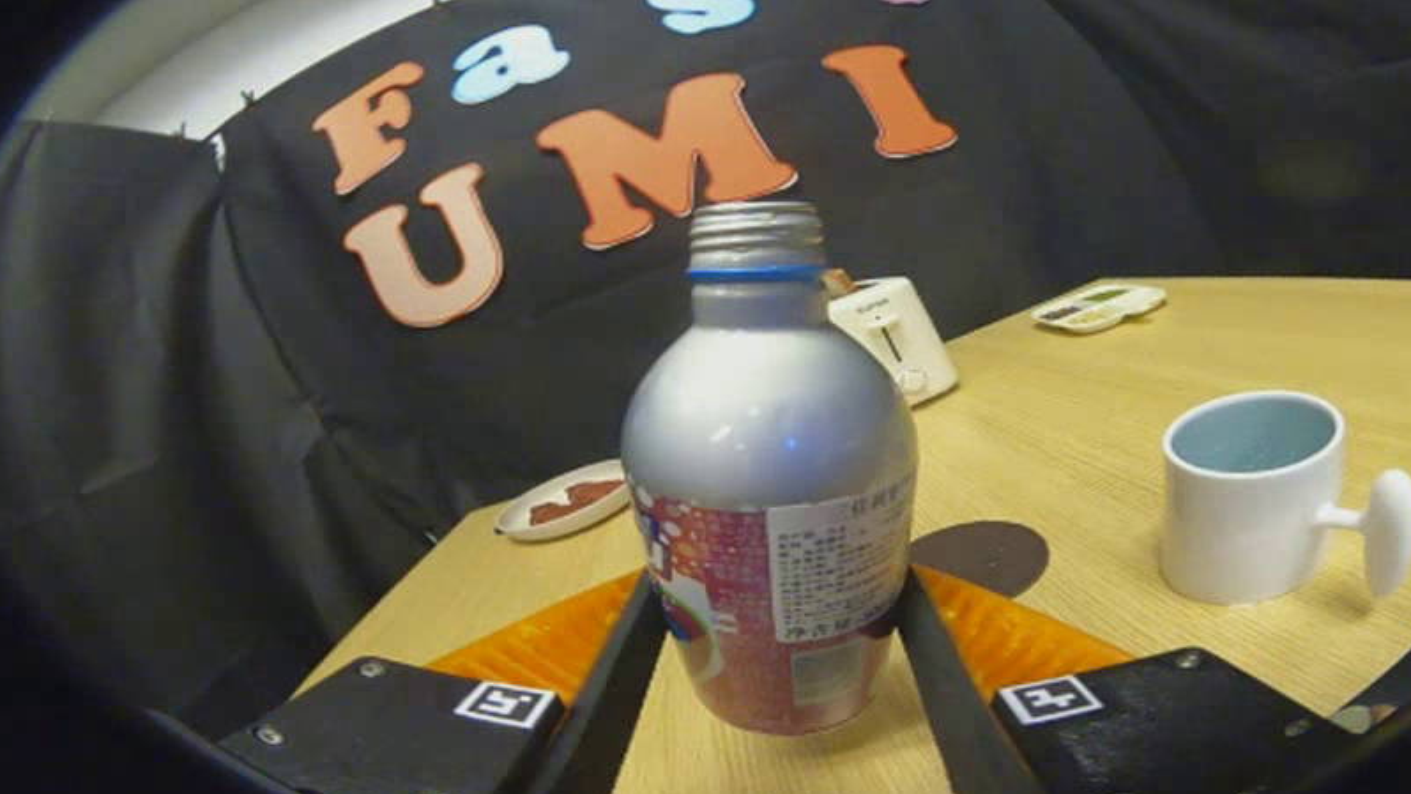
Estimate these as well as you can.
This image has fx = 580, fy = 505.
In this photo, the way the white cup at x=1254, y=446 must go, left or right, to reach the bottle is left.
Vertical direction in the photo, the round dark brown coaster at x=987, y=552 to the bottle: up.
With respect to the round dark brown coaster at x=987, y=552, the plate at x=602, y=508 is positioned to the left in the frame.
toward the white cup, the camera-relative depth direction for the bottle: farther
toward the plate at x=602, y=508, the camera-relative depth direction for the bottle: farther
